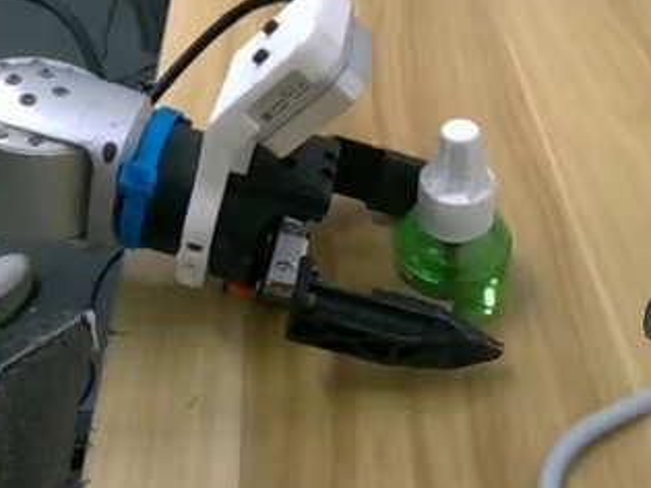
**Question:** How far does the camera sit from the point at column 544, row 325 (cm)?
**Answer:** approximately 29.6 cm

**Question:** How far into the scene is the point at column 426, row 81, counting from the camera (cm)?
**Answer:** approximately 40.4 cm

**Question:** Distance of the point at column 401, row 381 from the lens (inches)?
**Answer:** approximately 11.2 in

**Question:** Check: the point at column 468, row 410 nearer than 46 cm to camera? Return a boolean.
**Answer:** true

